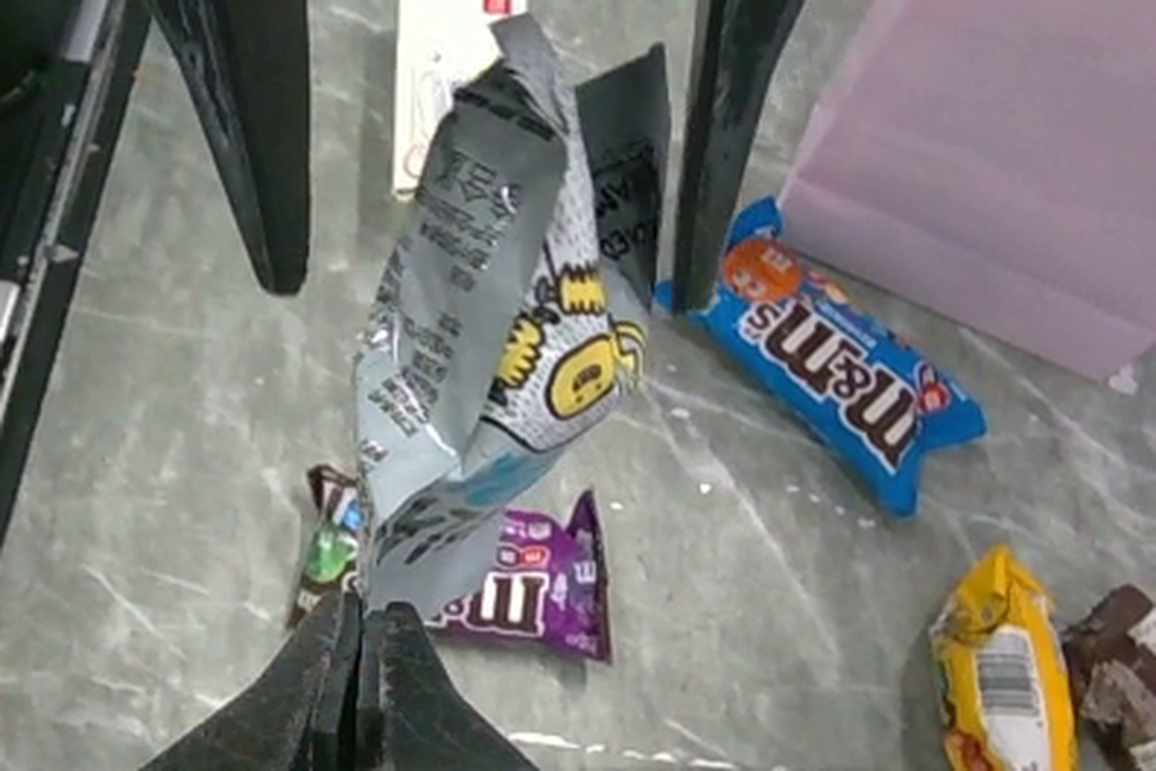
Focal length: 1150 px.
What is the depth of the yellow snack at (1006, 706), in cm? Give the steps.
True span ≈ 4.1 cm
Edges: (944, 715), (1068, 699)
Apparent span = √((1068 - 944)² + (715 - 699)²) = 125 px
Depth = focal length × true span / apparent span = 1150 × 4.1 / 125 = 37.7 cm
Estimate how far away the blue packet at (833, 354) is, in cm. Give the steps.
True span ≈ 4.6 cm
Edges: (787, 404), (869, 317)
Apparent span = √((869 - 787)² + (404 - 317)²) = 120 px
Depth = focal length × true span / apparent span = 1150 × 4.6 / 120 = 44.1 cm
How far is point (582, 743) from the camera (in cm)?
40.7
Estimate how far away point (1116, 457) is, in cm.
45.9
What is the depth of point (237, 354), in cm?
45.7
